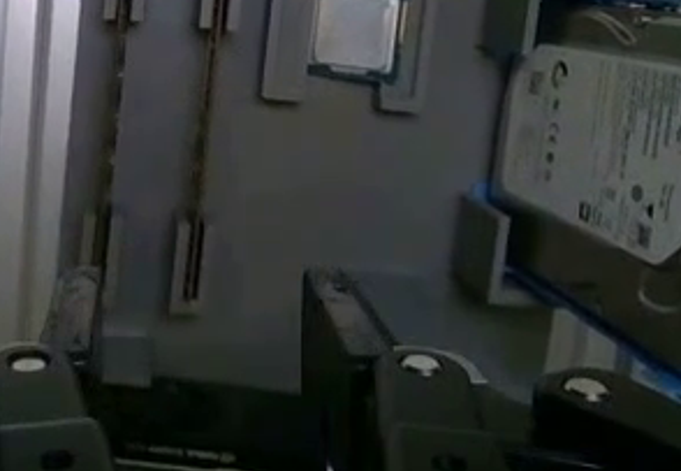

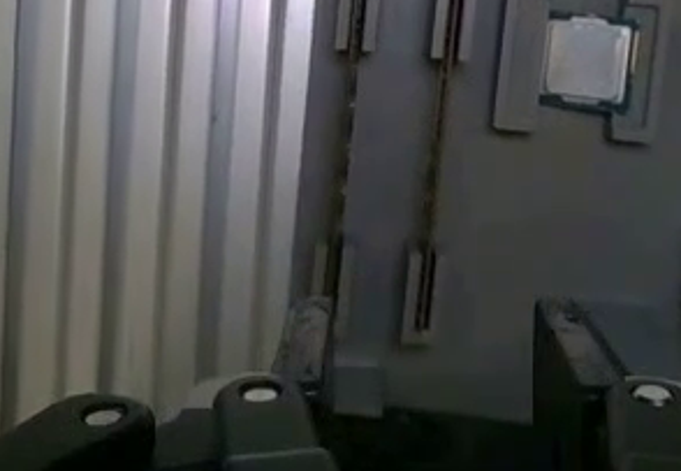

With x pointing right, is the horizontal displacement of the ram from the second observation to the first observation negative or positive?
negative
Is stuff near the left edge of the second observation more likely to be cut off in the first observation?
yes
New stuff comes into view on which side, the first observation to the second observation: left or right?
left
